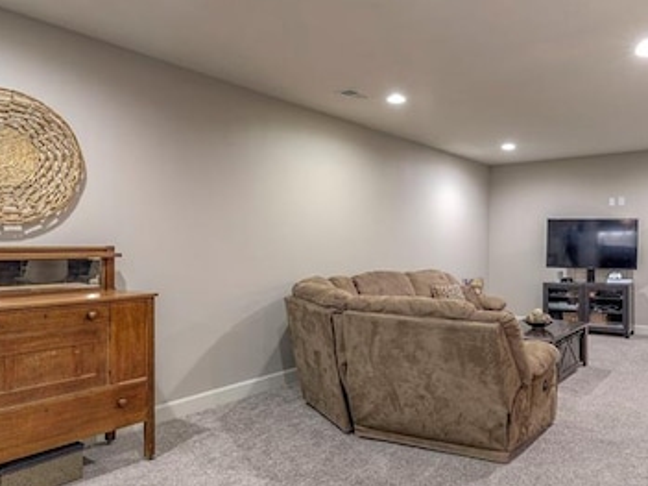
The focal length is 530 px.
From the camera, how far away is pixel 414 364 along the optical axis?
119 inches

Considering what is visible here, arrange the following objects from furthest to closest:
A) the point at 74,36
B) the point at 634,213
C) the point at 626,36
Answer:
the point at 634,213
the point at 74,36
the point at 626,36

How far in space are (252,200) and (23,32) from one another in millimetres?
1829

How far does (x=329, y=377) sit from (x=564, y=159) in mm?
5356

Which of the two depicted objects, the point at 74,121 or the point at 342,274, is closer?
the point at 74,121

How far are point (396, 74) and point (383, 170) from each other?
209 cm

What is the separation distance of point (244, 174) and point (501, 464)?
292 cm

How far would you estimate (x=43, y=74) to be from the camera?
3.46 m

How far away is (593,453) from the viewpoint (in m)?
2.88

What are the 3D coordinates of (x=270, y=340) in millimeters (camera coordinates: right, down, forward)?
(-412, 824, 4715)

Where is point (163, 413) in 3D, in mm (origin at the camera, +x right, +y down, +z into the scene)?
(-1051, 1157, 3972)

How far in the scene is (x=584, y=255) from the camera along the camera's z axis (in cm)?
674

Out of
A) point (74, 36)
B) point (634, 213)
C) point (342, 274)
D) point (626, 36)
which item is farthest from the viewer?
point (634, 213)

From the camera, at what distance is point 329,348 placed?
3.48 metres

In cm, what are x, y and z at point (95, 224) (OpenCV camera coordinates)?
(-137, -12, 366)

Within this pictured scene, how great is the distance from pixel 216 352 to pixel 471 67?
285cm

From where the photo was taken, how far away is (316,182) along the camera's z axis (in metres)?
5.15

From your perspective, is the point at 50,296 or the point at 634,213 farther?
the point at 634,213

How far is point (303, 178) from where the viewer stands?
503 cm

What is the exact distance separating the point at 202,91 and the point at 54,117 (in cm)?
109

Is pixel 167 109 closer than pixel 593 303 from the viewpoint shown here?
Yes

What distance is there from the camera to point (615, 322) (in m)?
6.35

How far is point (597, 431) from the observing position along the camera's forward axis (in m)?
3.20
